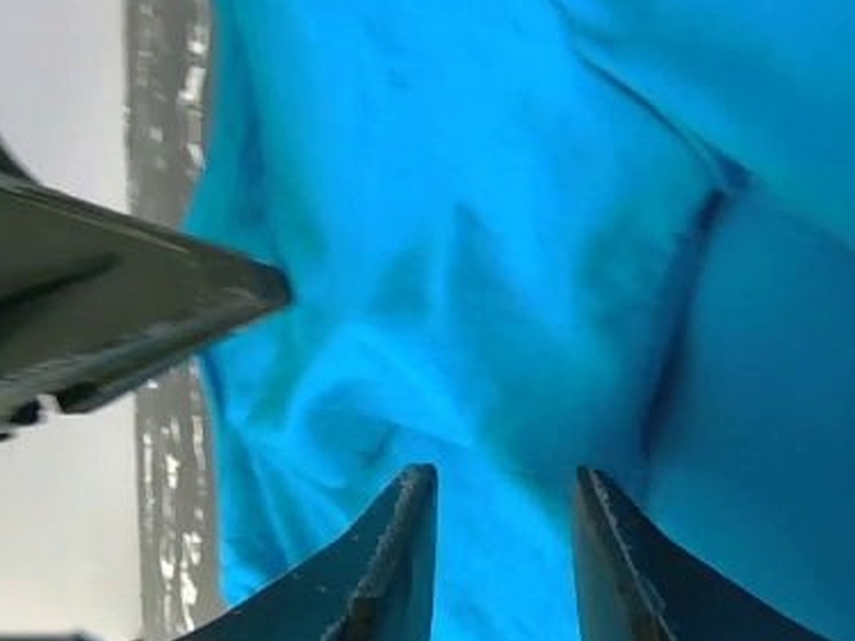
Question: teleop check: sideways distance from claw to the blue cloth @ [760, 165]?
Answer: right 3.2 cm

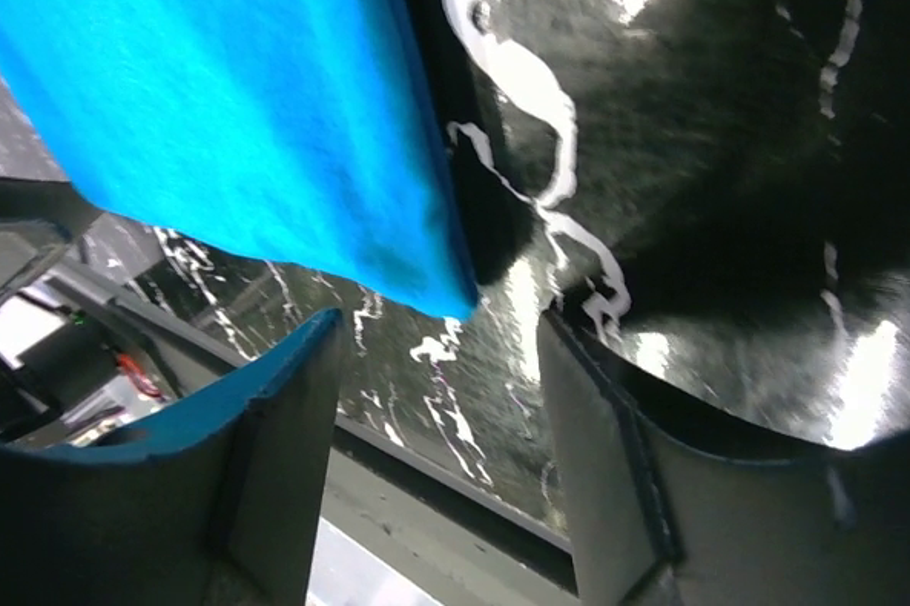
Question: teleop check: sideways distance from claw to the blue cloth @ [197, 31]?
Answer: left 5.6 cm

